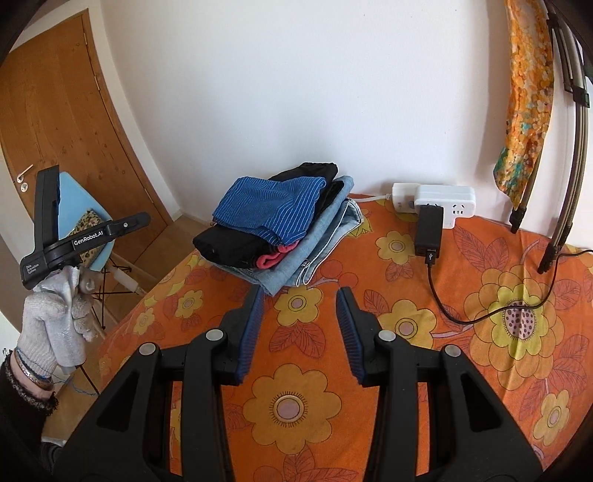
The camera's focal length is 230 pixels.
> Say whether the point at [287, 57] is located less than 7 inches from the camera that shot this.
no
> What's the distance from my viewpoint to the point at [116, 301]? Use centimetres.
91.1 centimetres
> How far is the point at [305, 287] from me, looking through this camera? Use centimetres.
32.1 centimetres
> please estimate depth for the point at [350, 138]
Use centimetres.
38.9 centimetres
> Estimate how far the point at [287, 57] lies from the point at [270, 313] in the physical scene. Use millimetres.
443 millimetres
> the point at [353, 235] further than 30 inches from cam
no
